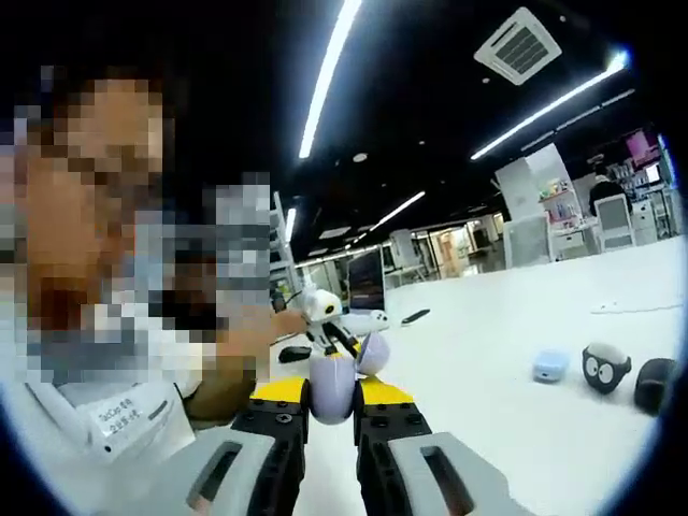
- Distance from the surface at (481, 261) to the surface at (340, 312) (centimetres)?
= 565
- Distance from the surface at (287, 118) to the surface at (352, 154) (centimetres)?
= 125
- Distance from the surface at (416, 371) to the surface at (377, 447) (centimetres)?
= 33
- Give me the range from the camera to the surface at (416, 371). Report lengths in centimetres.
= 34
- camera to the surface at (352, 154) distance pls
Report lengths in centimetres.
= 303
